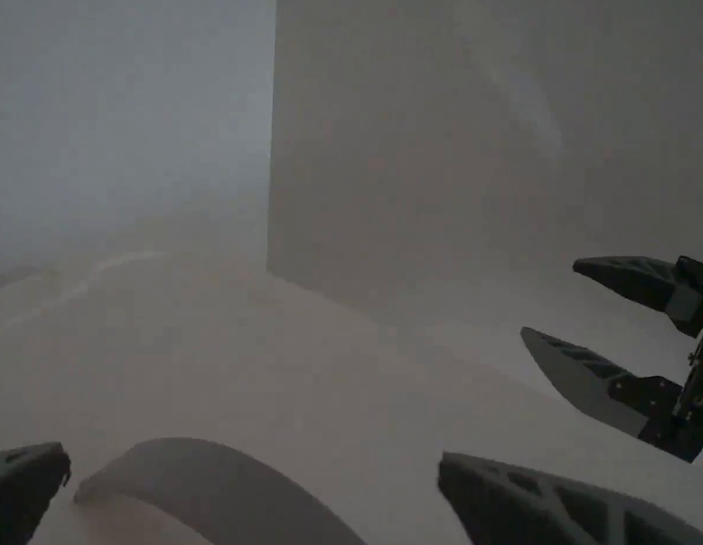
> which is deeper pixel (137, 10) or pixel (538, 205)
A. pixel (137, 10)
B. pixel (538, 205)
B
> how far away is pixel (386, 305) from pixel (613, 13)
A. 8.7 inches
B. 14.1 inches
B
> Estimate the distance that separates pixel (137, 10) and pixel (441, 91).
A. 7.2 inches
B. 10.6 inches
B
